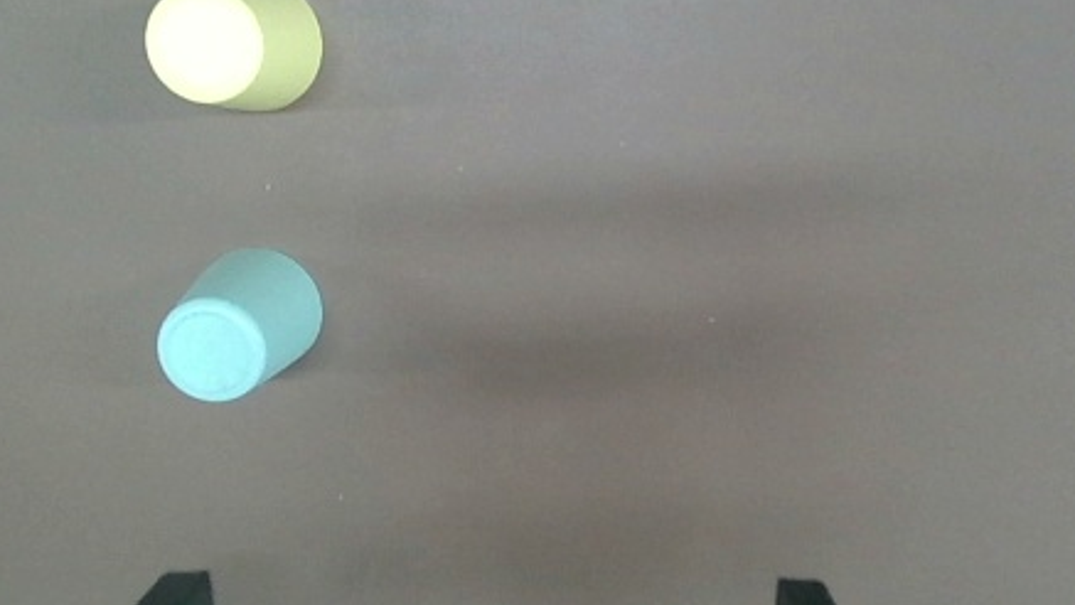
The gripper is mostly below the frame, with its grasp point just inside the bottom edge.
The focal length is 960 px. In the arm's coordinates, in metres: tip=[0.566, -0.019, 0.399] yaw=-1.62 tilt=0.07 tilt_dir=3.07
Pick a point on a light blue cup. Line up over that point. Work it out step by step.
Light blue cup: pixel (247, 318)
Going straight down, the gripper lands at: (542, 227)
Gap right in the image ≈ -0.150 m
Gap up in the image ≈ -0.031 m
Image right, in the arm's axes = (cos(yaw), sin(yaw)) = (cos(-1.62), sin(-1.62)) = (-0.049, -0.999)
Image up, in the arm's axes = (-sin(yaw), cos(yaw)) = (0.999, -0.049)
Move = gap right · image right + gap up · image up = -0.150 · (-0.049, -0.999) + (-0.031) · (0.999, -0.049) = (-0.024, 0.151) m
Goal = tip + move = (0.566, -0.019) + (-0.024, 0.151) = (0.542, 0.132) m
Distance to move = √((-0.024)² + 0.151²) = 0.153 m
Already lined up (within 0.02 m)? 0.153 ≥ 0.02, so no
